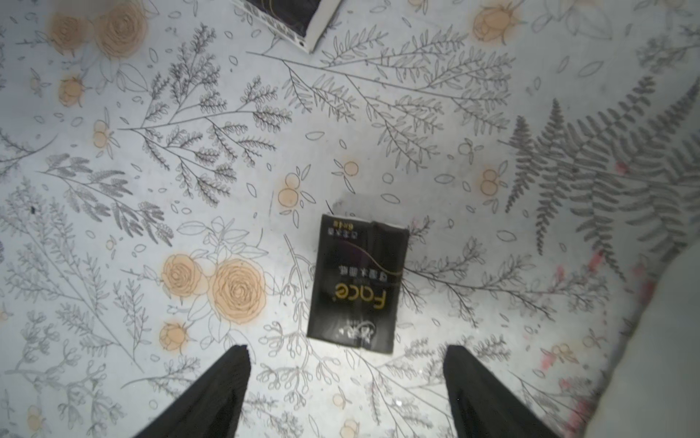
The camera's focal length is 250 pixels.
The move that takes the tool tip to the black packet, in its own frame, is 0.5 centimeters right, 0.4 centimeters up and 3.6 centimeters forward.
